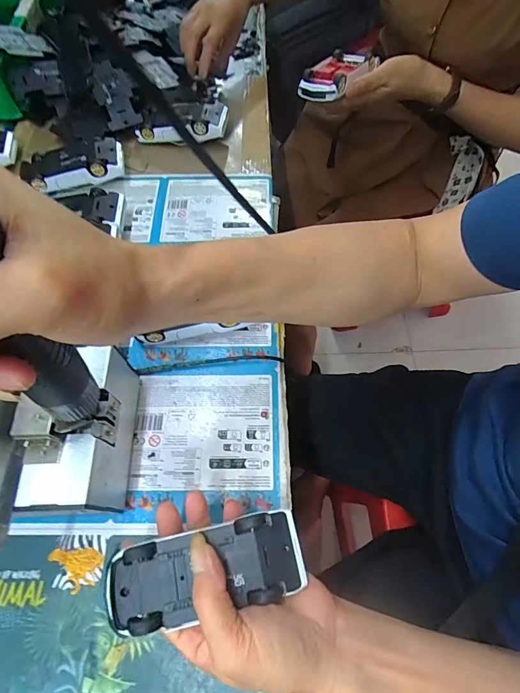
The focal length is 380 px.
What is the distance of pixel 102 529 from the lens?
0.32m

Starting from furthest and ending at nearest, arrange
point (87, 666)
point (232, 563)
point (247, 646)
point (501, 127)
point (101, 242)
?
point (501, 127) > point (87, 666) > point (232, 563) > point (247, 646) > point (101, 242)

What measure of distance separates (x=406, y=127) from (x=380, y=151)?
0.05 metres

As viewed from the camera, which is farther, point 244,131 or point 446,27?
point 244,131

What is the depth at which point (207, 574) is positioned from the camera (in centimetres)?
23.2

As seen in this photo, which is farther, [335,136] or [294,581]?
[335,136]

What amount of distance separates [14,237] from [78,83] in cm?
54.5

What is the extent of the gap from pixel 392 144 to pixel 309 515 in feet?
2.35

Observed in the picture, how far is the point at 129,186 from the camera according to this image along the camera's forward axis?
0.50m

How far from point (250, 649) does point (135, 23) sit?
2.673 ft

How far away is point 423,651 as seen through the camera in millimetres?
253

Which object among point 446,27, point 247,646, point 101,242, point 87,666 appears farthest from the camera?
point 446,27

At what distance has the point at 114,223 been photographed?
1.390 feet

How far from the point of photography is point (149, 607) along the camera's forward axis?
0.790ft

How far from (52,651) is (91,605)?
38 mm

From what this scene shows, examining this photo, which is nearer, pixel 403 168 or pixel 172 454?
pixel 172 454

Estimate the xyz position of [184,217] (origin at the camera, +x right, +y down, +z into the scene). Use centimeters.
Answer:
(-9.5, -16.3, 47.5)

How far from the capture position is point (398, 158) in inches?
25.73

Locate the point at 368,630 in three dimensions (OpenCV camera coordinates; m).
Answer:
(0.073, 0.191, 0.253)

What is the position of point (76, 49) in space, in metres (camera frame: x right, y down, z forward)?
(-0.266, -0.432, 0.548)

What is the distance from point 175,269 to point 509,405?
41.0 cm

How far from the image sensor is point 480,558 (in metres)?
0.40

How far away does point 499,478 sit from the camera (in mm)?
385
